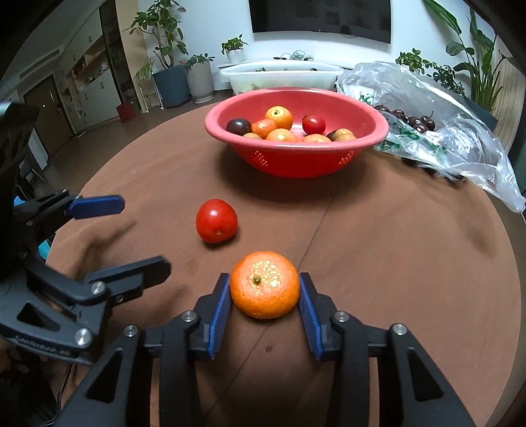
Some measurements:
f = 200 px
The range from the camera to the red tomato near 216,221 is 0.135 meters.
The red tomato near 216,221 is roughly 0.030 meters across.
